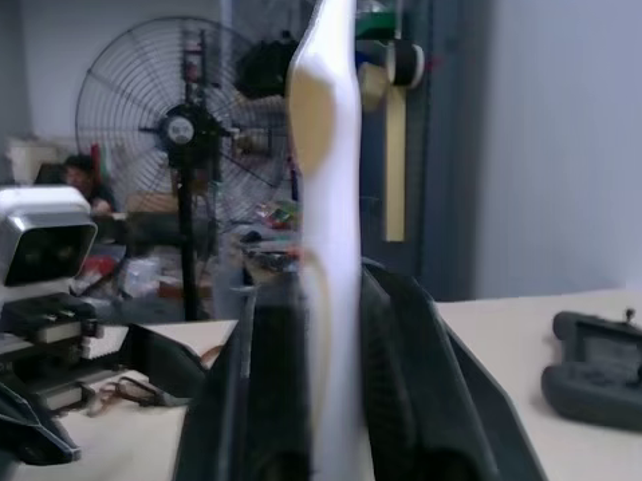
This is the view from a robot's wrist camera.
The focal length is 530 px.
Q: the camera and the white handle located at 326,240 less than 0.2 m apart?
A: Yes.
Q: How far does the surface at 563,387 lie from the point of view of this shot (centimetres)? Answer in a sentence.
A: The surface at 563,387 lies at roughly 44.6 cm from the camera.
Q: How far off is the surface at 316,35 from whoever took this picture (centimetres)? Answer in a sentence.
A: From the viewpoint of this photo, the surface at 316,35 is 9.3 cm away.
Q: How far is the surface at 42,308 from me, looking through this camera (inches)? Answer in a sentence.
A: The surface at 42,308 is at a depth of 10.9 in.
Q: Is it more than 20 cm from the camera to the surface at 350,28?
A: No.
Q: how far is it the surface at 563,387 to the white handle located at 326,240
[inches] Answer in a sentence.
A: Taking depth into account, the surface at 563,387 and the white handle located at 326,240 are 17.1 in apart.
